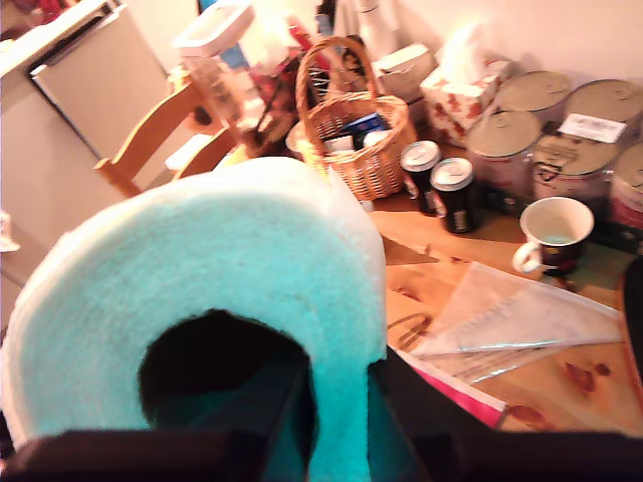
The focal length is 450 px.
Question: Tell me the distance from the camera to the spot at <92, 332>.
Answer: ~9.4 cm.

Question: Tell me the distance from the camera to the spot at <500, 236>.
Answer: ~70.5 cm.

Question: Tell me the distance from the camera to the spot at <557, 73>.
Answer: ~71.0 cm.

